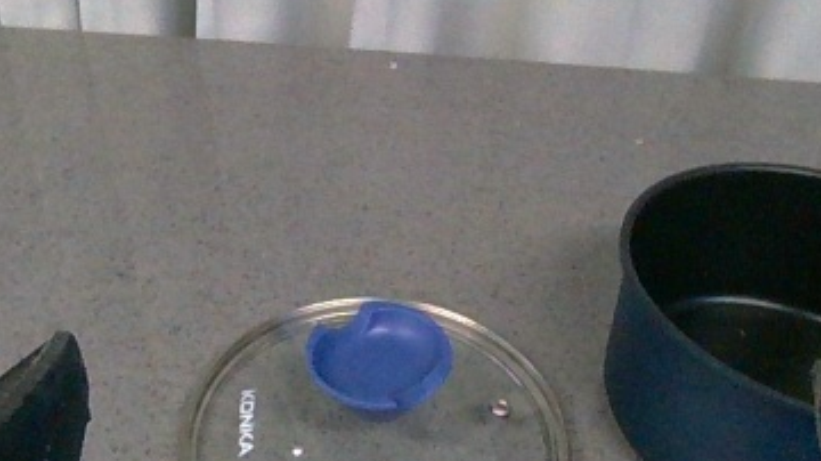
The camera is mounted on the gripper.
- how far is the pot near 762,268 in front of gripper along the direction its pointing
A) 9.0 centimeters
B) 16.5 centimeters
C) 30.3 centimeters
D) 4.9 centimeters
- C) 30.3 centimeters
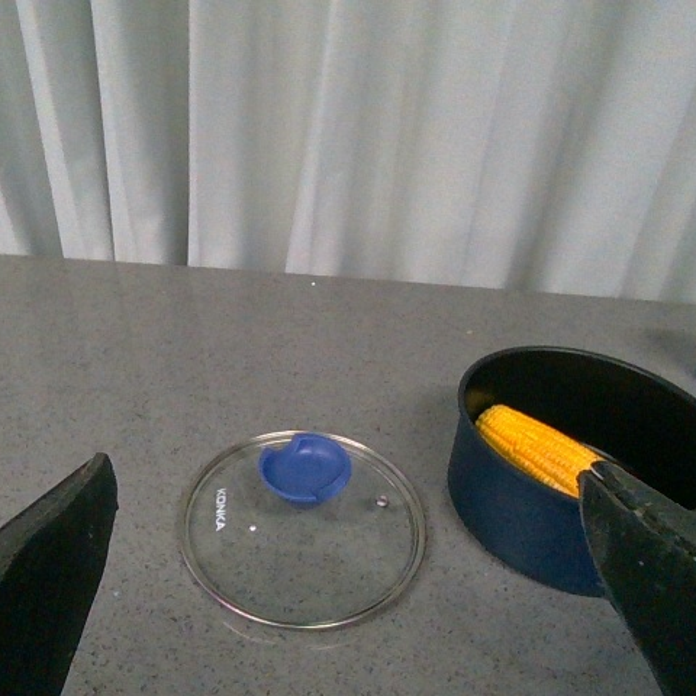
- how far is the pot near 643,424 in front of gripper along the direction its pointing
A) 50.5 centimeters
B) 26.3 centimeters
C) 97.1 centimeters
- B) 26.3 centimeters
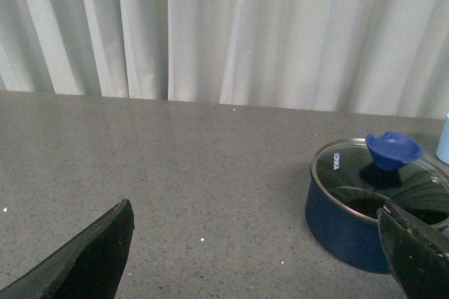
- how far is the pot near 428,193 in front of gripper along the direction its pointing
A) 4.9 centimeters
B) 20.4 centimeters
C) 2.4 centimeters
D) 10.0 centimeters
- B) 20.4 centimeters
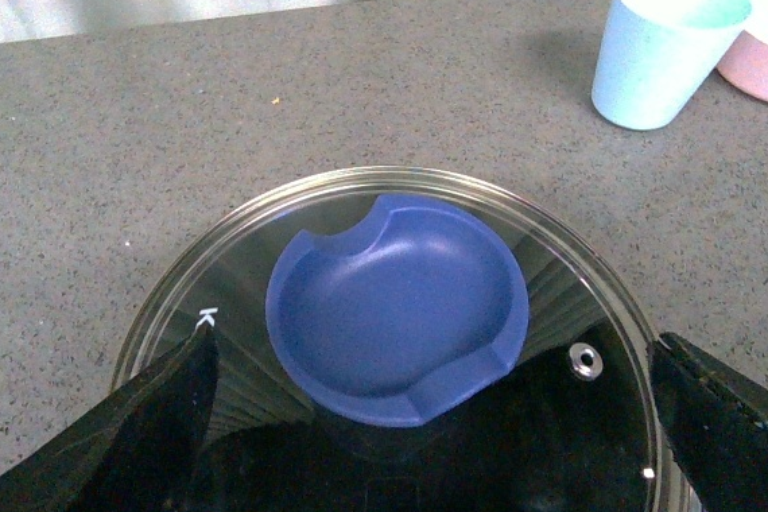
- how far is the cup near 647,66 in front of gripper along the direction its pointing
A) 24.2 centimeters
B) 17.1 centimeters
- A) 24.2 centimeters
